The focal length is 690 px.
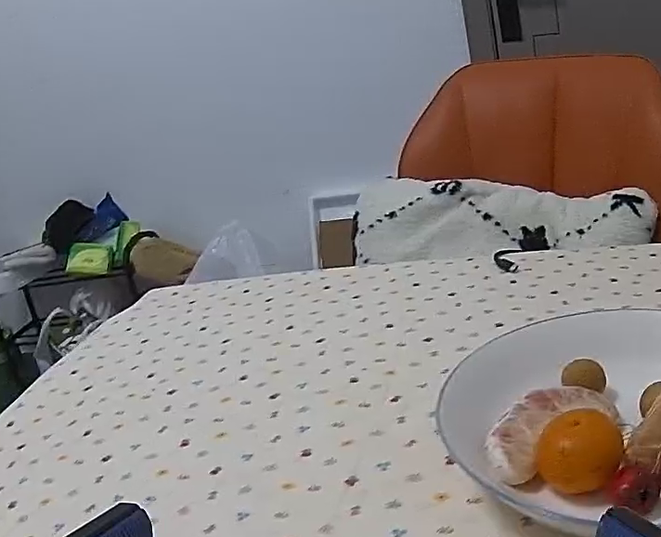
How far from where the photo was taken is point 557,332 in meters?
0.41

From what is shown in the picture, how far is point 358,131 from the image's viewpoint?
189.9cm

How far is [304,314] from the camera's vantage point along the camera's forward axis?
61.3cm

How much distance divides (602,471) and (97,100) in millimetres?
2047

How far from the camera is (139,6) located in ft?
6.28

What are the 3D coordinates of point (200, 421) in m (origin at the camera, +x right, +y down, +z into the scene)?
(-0.091, 0.104, 0.465)

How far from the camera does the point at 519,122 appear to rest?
3.538 ft

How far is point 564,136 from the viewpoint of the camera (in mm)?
1047

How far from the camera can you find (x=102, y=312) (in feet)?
6.46

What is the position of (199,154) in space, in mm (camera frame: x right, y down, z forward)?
(-391, -342, 2028)

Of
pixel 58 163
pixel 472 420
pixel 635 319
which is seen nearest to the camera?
pixel 472 420

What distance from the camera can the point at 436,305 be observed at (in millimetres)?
577

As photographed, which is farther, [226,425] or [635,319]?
[226,425]

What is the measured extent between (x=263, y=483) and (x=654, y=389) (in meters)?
0.23

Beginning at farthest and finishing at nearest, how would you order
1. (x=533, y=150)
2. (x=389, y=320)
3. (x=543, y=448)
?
(x=533, y=150)
(x=389, y=320)
(x=543, y=448)

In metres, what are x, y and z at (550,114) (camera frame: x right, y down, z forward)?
(0.349, -0.253, 1.059)

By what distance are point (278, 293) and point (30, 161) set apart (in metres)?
1.82

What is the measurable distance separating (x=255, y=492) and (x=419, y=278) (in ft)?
1.05

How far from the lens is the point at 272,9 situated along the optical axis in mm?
1834

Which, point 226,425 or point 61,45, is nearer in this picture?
point 226,425

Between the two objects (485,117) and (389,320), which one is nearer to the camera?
(389,320)

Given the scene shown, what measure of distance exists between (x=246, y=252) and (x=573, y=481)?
1585 mm

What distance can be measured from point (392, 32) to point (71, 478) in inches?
62.89
